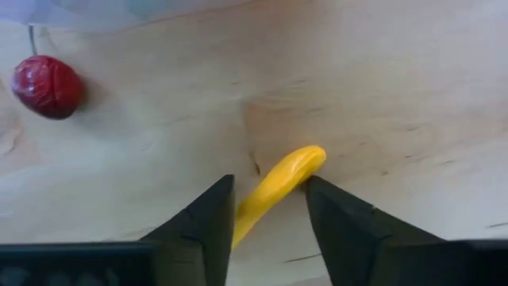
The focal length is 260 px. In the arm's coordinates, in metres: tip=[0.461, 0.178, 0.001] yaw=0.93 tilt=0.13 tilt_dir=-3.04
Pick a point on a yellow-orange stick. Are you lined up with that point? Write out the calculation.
Yellow-orange stick: pixel (279, 184)
Where the gripper would land: (278, 186)
Gap right in the image ≈ 0.000 m
Gap up in the image ≈ 0.004 m
Image right, in the arm's axes = (cos(yaw), sin(yaw)) = (cos(0.93), sin(0.93)) = (0.598, 0.802)
Image up, in the arm's axes = (-sin(yaw), cos(yaw)) = (-0.802, 0.598)
Move = gap right × image right + gap up × image up = 0.000 × (0.598, 0.802) + 0.004 × (-0.802, 0.598) = (-0.003, 0.002) m
New position = tip + move = (0.461, 0.178) + (-0.003, 0.002) = (0.458, 0.180) m
Length of the move = √((-0.003)² + 0.002²) = 0.004 m
Lined up (within 0.02 m)? 0.004 < 0.02, so yes
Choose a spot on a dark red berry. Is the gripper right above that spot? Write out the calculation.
Dark red berry: pixel (48, 86)
Where the gripper would land: (278, 186)
Gap right in the image ≈ -0.085 m
Gap up in the image ≈ 0.042 m
Image right, in the arm's axes = (cos(yaw), sin(yaw)) = (cos(0.93), sin(0.93)) = (0.598, 0.802)
Image up, in the arm's axes = (-sin(yaw), cos(yaw)) = (-0.802, 0.598)
Move = gap right × image right + gap up × image up = -0.085 × (0.598, 0.802) + 0.042 × (-0.802, 0.598) = (-0.085, -0.043) m
New position = tip + move = (0.461, 0.178) + (-0.085, -0.043) = (0.376, 0.135) m
Length of the move = √((-0.085)² + (-0.043)²) = 0.095 m
Lined up (within 0.02 m)? 0.095 ≥ 0.02, so no
